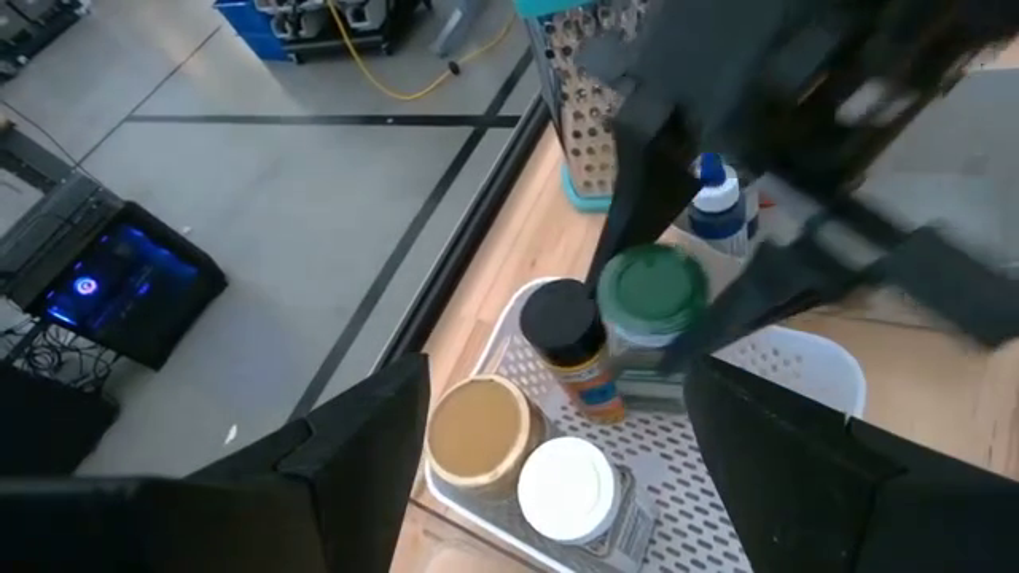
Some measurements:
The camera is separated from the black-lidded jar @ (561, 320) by 276 millimetres.
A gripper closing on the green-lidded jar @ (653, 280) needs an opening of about 46 millimetres.
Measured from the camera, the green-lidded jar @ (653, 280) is 213 millimetres away.
